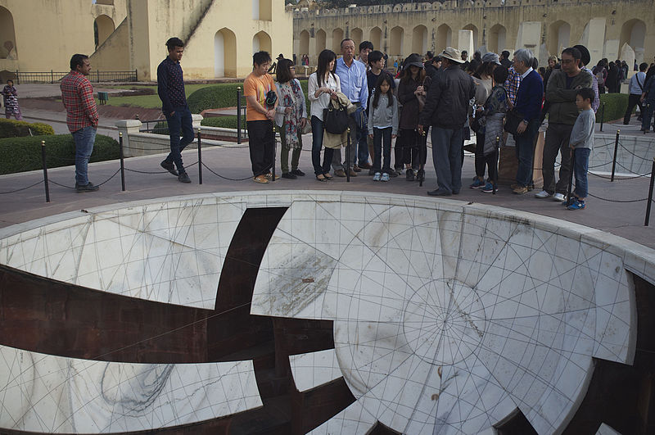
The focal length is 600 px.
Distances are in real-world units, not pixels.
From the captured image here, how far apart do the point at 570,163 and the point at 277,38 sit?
2551cm

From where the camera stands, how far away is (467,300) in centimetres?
624

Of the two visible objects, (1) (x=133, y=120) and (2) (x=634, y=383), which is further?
(1) (x=133, y=120)

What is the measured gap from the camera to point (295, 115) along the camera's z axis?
25.8 ft

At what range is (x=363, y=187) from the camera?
763cm

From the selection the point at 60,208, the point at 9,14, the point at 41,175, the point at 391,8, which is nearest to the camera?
the point at 60,208

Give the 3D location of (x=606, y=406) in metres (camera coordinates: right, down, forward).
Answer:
(2.29, 1.55, 4.95)

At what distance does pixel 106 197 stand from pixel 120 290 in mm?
1401

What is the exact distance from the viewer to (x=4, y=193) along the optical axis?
6934 millimetres

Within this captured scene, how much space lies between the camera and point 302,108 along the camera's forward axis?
7.98 meters

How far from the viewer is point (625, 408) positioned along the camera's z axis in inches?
193

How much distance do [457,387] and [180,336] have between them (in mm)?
2904

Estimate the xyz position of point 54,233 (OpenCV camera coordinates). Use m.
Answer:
(-2.49, 0.14, 5.51)

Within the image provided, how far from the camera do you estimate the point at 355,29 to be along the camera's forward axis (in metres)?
48.7

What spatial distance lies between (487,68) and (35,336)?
6104 mm

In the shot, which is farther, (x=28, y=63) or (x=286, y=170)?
(x=28, y=63)

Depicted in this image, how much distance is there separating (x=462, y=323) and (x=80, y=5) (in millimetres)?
30383

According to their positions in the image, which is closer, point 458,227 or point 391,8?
point 458,227

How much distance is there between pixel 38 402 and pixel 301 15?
166ft

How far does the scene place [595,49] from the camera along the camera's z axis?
30.2 meters

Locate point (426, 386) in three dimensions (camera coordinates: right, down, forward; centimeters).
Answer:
(102, 173, 618)

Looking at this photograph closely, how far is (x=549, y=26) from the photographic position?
130 ft

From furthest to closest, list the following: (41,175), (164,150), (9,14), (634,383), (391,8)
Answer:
(391,8) → (9,14) → (164,150) → (41,175) → (634,383)
